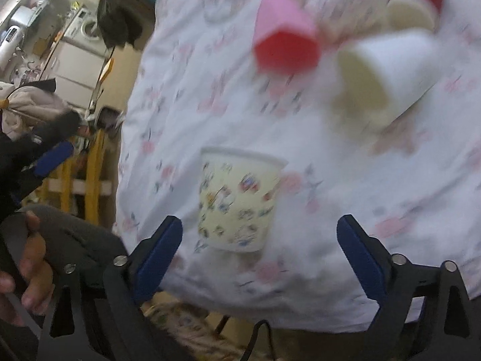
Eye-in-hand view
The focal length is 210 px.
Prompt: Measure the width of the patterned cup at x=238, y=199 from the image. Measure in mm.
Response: The patterned cup at x=238, y=199: about 55 mm.

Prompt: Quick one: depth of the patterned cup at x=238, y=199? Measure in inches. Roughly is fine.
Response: That's 5 in.

